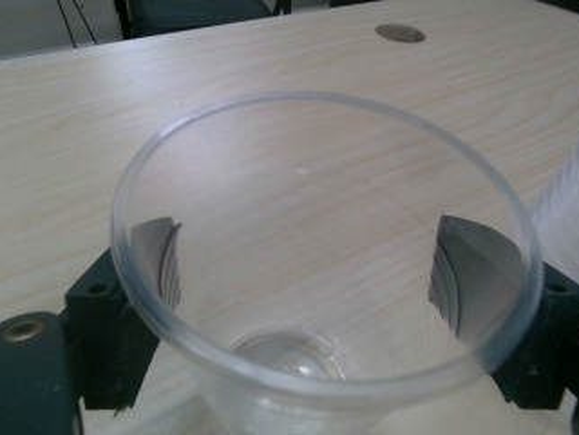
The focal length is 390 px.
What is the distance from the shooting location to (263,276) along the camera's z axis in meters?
0.15

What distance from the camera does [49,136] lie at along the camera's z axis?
0.735ft

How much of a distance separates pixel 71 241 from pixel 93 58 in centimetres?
19.3

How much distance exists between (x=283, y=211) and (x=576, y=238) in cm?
8.4

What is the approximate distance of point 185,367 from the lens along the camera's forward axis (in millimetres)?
135

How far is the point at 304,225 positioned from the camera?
0.14 metres

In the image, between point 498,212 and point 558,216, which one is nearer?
point 498,212

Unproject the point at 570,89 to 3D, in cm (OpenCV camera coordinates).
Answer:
(22.8, -10.4, 33.1)

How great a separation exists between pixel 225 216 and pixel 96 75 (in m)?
0.23

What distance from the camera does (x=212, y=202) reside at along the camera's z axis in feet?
0.36

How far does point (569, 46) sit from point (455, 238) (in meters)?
0.42

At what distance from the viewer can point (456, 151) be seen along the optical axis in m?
0.10

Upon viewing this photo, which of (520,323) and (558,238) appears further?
(558,238)

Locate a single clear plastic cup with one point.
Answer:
[294,357]

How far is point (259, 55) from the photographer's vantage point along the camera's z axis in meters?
0.33

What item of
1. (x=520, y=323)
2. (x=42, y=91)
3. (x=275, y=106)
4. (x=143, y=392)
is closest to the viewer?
(x=520, y=323)

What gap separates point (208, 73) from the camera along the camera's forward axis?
29.5cm

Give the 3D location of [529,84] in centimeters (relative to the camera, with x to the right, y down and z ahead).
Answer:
(19.6, -10.9, 33.2)
